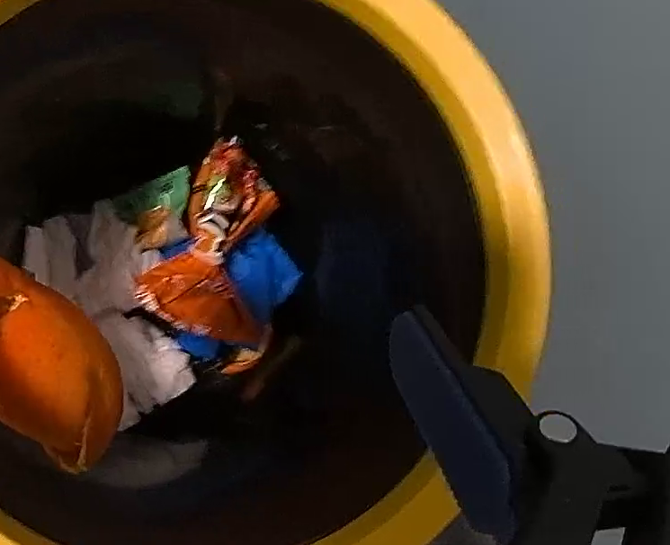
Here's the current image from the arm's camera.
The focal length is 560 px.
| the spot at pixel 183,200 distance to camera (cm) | 35.9 |
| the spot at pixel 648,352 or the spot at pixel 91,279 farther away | spot at pixel 91,279 |
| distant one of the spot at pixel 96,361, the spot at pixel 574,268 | spot at pixel 574,268 |
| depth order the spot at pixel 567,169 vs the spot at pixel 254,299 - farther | spot at pixel 254,299 |
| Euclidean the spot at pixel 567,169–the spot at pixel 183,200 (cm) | 24.2 |
